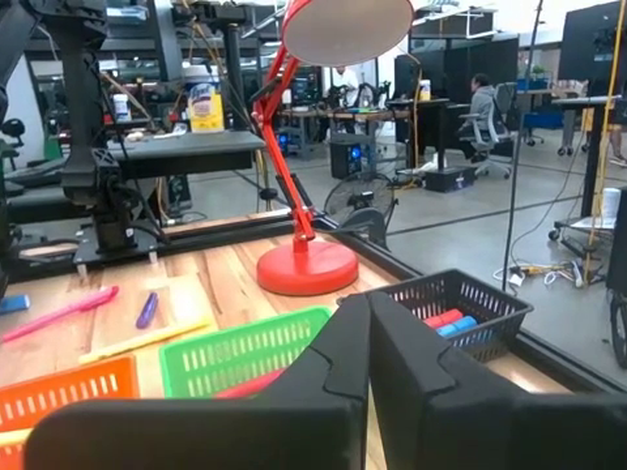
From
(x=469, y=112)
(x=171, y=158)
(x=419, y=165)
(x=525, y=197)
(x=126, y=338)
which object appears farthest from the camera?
(x=419, y=165)

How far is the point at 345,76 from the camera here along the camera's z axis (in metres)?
4.893

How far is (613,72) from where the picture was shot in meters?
2.020

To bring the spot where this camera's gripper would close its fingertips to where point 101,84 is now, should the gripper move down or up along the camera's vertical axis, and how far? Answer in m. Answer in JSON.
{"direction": "up", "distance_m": 0.255}

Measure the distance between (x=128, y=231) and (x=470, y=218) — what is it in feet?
10.399

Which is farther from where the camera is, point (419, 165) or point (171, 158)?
point (419, 165)

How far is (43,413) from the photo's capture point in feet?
1.063

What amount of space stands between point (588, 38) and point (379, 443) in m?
2.666

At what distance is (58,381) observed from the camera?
325 mm

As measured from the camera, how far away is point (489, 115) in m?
4.238

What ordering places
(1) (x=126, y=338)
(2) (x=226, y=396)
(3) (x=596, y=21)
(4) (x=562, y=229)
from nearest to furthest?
1. (2) (x=226, y=396)
2. (1) (x=126, y=338)
3. (3) (x=596, y=21)
4. (4) (x=562, y=229)

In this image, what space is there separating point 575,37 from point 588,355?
1742mm

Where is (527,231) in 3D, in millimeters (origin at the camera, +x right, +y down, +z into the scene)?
(1558, -24, 3021)

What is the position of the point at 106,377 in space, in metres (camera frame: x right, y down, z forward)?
(-0.163, 0.113, 0.339)

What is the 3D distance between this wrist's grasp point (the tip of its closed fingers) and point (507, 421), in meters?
0.068

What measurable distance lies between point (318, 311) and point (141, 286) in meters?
0.342

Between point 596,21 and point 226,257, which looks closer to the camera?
point 226,257

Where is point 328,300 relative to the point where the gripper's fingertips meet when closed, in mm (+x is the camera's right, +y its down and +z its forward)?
(5, 67, 444)

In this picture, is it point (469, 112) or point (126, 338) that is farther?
point (469, 112)

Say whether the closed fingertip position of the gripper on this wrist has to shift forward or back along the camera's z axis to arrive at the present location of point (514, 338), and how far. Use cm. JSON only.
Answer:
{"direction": "forward", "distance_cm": 28.8}

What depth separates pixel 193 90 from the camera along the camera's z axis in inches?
56.12

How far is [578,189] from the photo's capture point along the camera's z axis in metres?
3.804

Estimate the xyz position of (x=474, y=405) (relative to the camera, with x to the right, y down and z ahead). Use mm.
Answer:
(21, 22, 55)

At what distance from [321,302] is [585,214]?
303.3 cm

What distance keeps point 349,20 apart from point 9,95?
18.43 inches

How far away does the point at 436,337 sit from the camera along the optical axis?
77mm

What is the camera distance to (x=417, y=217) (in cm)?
359.0
